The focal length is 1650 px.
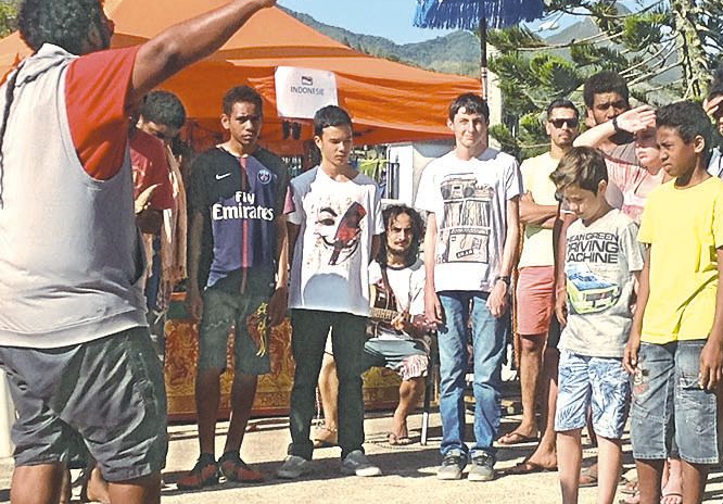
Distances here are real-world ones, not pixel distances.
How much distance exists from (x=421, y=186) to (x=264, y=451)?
1902 mm

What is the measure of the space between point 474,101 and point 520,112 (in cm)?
2159

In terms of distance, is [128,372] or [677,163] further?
[677,163]

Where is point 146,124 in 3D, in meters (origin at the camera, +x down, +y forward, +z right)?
(-0.61, 8.04, -1.03)

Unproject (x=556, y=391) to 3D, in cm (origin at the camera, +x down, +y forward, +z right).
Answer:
(70, 825, 98)

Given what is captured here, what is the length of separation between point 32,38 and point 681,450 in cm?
266

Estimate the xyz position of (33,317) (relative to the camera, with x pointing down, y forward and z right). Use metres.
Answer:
(0.19, 4.92, -0.95)

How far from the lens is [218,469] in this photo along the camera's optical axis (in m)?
8.28

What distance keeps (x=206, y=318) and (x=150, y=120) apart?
3.34ft

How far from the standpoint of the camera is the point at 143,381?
16.2 feet

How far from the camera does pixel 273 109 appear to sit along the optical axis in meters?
15.7

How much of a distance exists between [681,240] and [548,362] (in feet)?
9.34

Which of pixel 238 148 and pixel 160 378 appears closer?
pixel 160 378

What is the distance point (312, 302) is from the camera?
333 inches

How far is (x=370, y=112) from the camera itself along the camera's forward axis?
635 inches

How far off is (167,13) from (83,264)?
1138cm

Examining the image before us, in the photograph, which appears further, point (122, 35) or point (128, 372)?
point (122, 35)

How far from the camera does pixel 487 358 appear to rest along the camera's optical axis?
27.2ft

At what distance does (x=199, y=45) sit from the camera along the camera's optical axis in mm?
4523

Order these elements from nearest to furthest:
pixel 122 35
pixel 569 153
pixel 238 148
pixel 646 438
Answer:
pixel 646 438, pixel 569 153, pixel 238 148, pixel 122 35

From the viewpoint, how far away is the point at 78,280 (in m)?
4.89

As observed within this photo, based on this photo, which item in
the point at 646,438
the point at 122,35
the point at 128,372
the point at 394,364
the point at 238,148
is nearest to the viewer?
the point at 128,372

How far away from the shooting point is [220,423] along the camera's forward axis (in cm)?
1058
